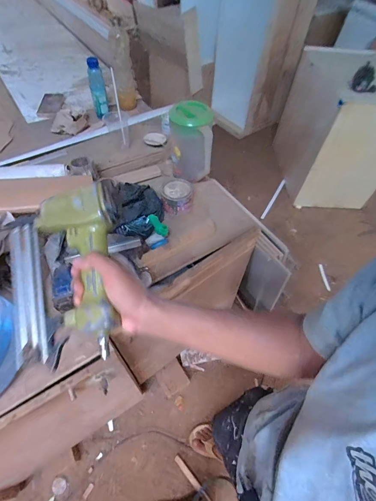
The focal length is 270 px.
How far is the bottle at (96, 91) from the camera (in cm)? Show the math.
Edge pixels: (91, 56), (103, 117)
Actual span: about 23.8 cm
Span in the image = sqrt((103 - 91)^2 + (117 - 56)^2) = 62 px
Depth = focal length * actual span / span in the image = 270 * 23.8 / 62 = 103.6 cm
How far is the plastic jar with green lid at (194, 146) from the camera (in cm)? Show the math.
Edge pixels: (190, 100), (190, 182)
Actual span: about 25.5 cm
Span in the image = 182 - 100 = 82 px
Depth = focal length * actual span / span in the image = 270 * 25.5 / 82 = 84.0 cm
